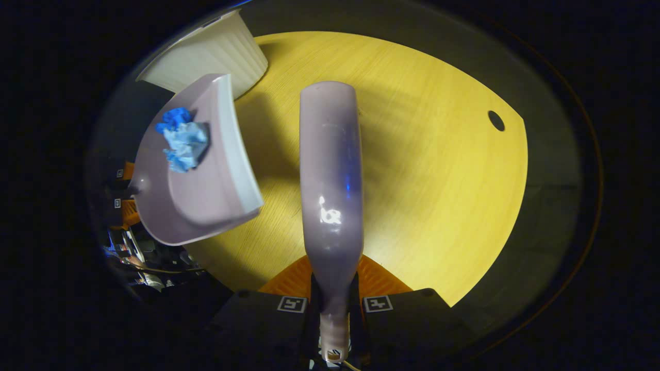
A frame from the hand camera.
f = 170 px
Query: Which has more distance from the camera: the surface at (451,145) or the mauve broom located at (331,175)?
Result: The surface at (451,145).
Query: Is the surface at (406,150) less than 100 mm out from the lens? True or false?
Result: False.
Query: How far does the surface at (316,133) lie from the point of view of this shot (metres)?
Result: About 0.088 m.
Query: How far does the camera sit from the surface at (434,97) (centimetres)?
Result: About 22.2 cm.
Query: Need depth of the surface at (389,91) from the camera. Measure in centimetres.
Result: About 22.5 cm.
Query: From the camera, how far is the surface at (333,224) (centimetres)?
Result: About 8.9 cm.
